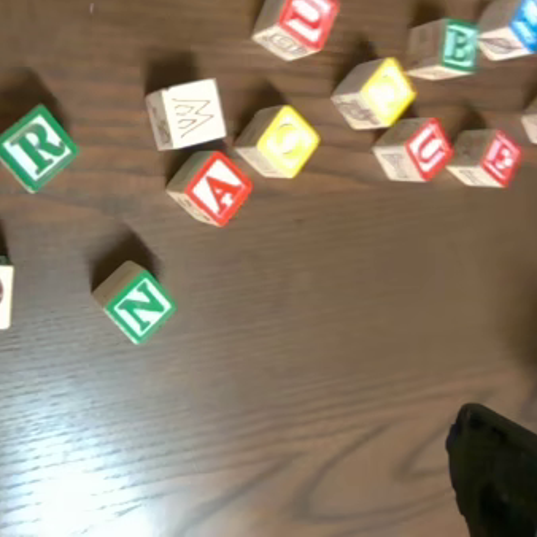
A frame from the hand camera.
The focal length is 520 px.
### Which side edge of the image does the green-lettered cube at (34, 148) fail to be nearer to than the yellow cube at (277, 142), right or left? Answer in JSON.
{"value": "right"}

### Suppose wrapping paper unrolled sideways across the frame reached the green-lettered cube at (34, 148) first and the yellow cube at (277, 142) second. Which edge, left or right, did it start at? Answer in JSON.
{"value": "left"}

